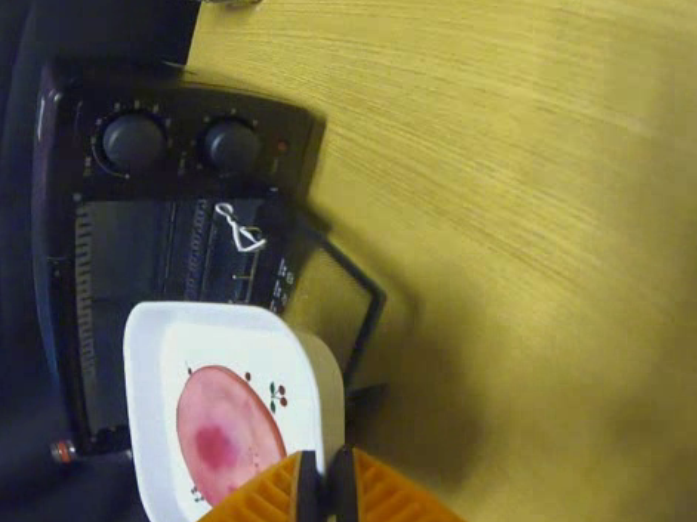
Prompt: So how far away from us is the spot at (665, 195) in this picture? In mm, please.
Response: Roughly 180 mm.

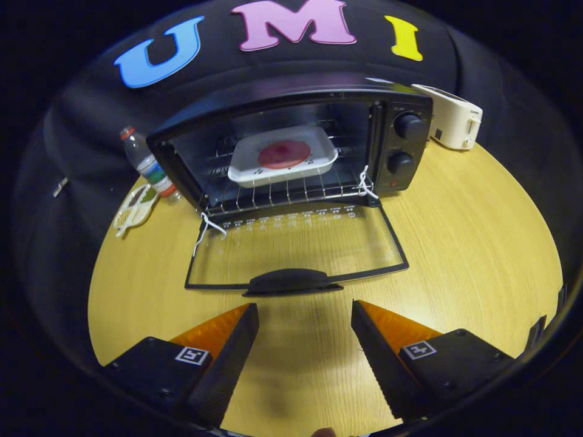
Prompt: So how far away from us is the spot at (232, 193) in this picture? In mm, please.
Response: Roughly 284 mm.

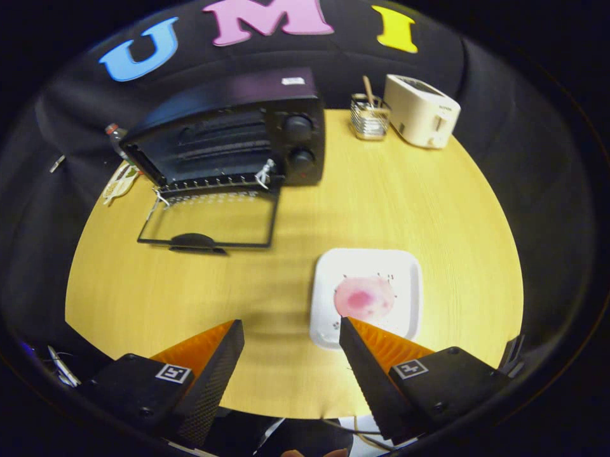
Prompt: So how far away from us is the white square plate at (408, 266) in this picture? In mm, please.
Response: Roughly 280 mm.

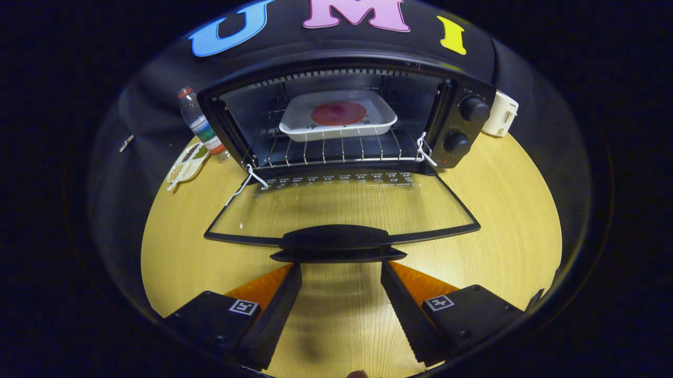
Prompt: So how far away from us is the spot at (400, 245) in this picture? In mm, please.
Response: Roughly 185 mm.

